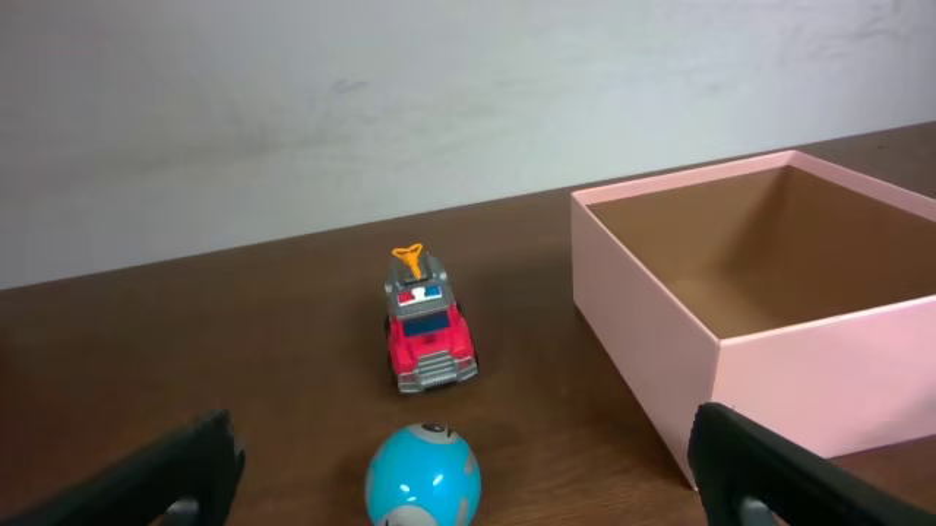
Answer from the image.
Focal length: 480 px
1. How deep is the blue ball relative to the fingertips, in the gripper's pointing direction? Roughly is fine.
The approach-axis offset between the TCP and the blue ball is 9 centimeters.
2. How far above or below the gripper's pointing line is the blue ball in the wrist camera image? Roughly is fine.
From the hand camera's perspective, the blue ball is offset from the gripper centerline by 12 centimeters down.
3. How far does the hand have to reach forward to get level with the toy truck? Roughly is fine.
Along the gripper's pointing direction, the toy truck lies ahead of the fingertips by 21 centimeters.
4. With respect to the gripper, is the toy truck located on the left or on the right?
In this image, the toy truck sits on the gripper's left.
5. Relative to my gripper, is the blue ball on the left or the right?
With respect to the fingers, the blue ball is located on the left.
